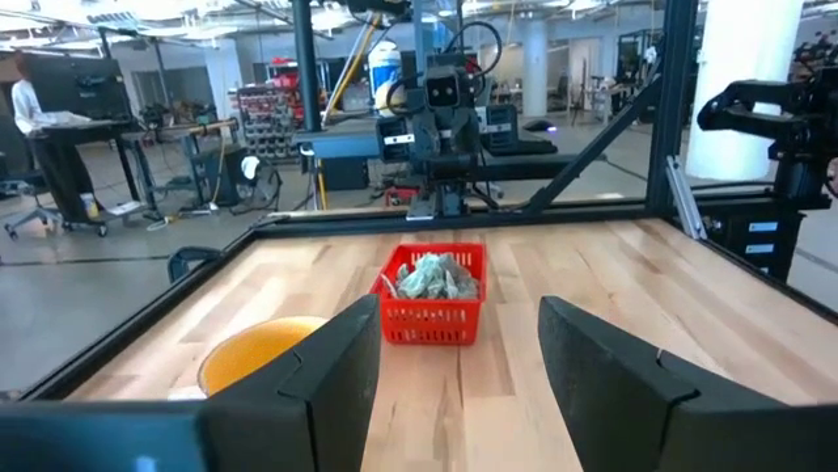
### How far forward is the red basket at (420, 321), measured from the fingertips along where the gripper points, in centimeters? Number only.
20.8

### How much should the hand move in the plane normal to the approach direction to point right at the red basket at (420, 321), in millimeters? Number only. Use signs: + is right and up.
[-12, -126]

